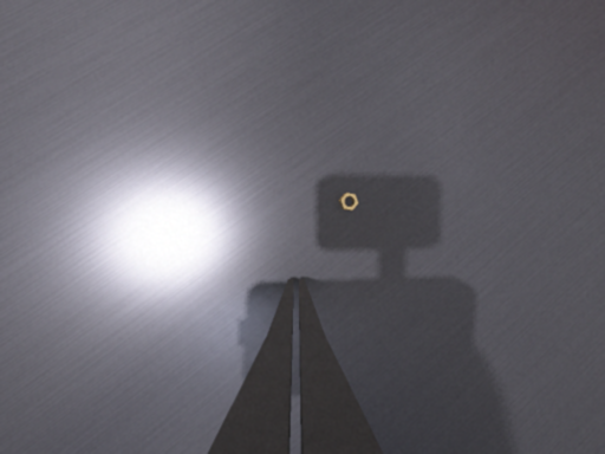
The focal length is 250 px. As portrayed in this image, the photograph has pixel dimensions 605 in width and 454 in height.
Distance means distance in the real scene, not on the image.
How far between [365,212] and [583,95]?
0.642 feet

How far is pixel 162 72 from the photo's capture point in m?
0.143

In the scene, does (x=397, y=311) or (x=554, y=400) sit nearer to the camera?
(x=397, y=311)

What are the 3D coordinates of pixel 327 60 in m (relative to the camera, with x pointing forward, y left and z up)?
(0.158, -0.016, 0.104)

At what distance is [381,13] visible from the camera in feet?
0.539

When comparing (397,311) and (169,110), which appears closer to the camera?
(169,110)

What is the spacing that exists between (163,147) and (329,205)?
10.1cm

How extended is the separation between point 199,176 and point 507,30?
23.6 centimetres

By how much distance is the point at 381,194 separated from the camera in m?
0.165

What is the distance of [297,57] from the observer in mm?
155

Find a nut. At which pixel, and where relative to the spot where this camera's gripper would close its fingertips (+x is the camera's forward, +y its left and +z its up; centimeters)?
[353,201], offset (0.5, -3.6, 5.0)

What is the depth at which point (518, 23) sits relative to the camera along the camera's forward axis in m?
0.181

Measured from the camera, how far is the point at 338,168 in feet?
0.525

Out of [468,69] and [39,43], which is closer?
[39,43]

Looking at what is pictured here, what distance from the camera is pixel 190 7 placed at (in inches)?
5.71

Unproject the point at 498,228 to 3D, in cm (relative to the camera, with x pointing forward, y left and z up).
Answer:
(17.9, -13.9, -0.1)

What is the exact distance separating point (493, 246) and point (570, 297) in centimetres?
7.8

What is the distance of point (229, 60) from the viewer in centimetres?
14.9
